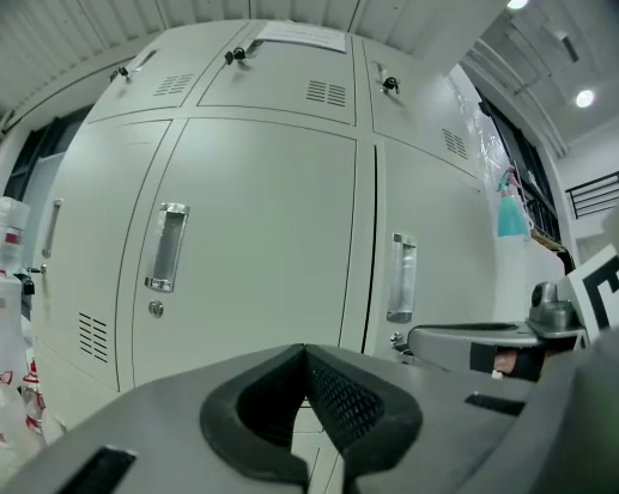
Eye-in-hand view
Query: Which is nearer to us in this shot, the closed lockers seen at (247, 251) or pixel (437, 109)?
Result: The closed lockers seen at (247, 251), I think.
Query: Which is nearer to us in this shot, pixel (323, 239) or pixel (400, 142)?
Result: Pixel (323, 239), I think.
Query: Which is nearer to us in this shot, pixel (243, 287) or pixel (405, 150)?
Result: Pixel (243, 287), I think.
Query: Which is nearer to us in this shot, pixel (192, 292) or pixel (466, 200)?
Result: Pixel (192, 292), I think.
